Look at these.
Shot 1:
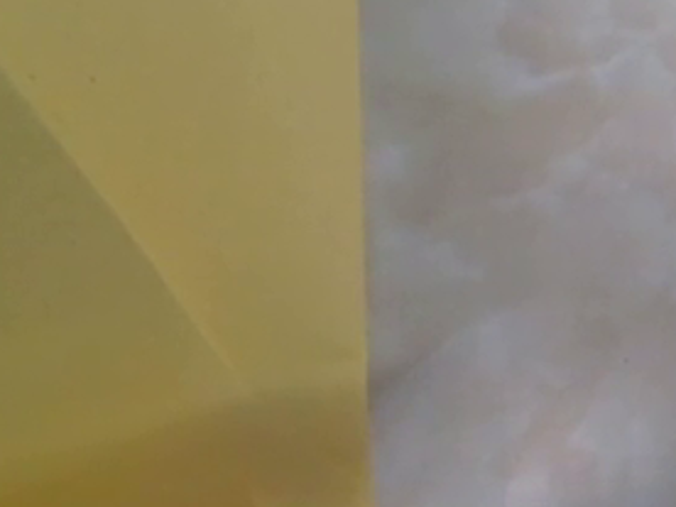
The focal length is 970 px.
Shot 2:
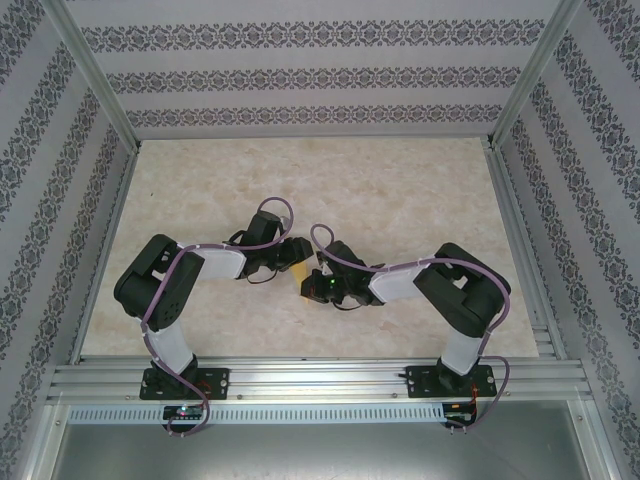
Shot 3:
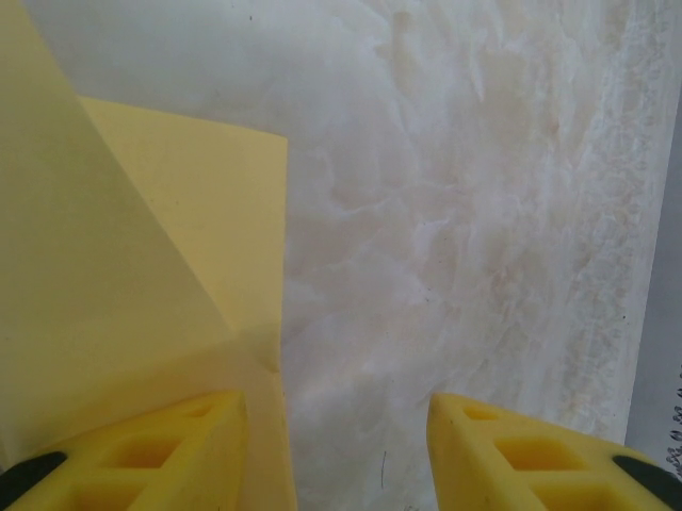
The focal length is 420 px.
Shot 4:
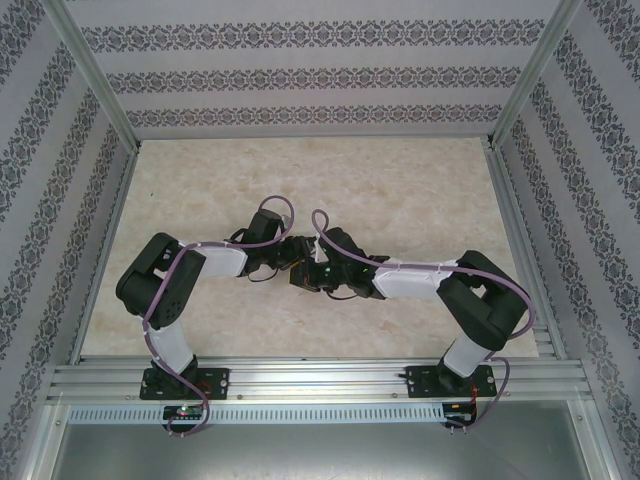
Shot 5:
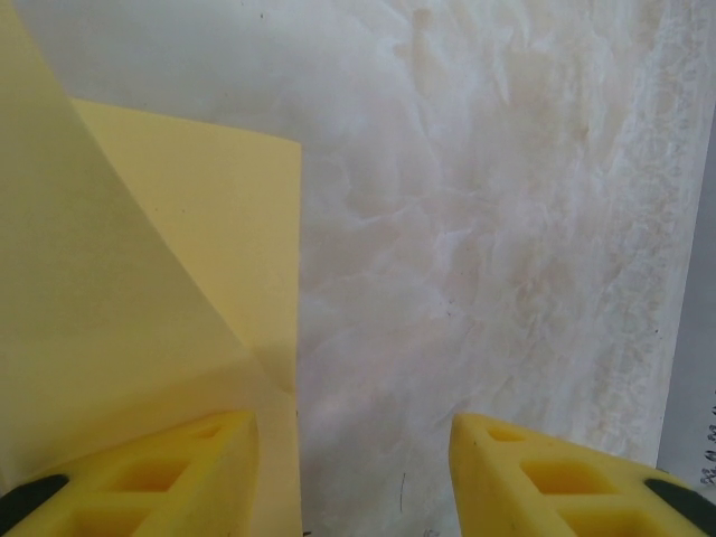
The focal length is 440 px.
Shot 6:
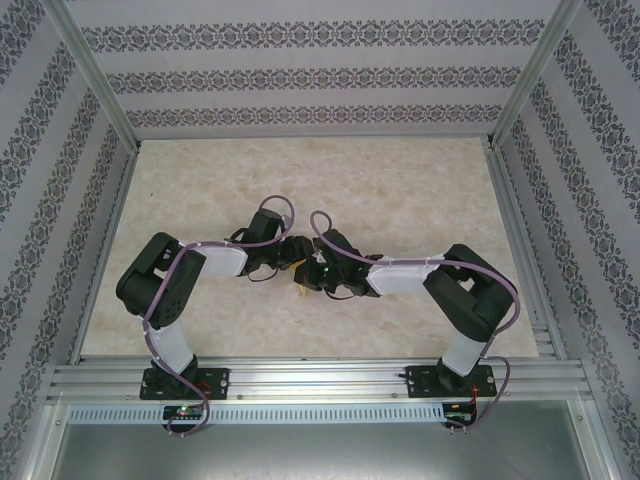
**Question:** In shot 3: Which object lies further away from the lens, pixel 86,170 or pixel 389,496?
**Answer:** Pixel 389,496, it's more distant.

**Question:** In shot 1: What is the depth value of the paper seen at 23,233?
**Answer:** The depth is 7.7 centimetres.

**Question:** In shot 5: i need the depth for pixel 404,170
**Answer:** Estimated at 12.3 centimetres.

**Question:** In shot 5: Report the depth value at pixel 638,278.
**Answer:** 33.3 centimetres.

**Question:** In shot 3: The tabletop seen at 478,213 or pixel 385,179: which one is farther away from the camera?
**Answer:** The tabletop seen at 478,213 is further.

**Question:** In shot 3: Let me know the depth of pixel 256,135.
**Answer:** Looks like 9.0 centimetres.

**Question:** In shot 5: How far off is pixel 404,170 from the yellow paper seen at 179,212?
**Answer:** I'd say 6.7 centimetres.

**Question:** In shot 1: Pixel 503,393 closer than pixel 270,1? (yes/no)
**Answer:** no

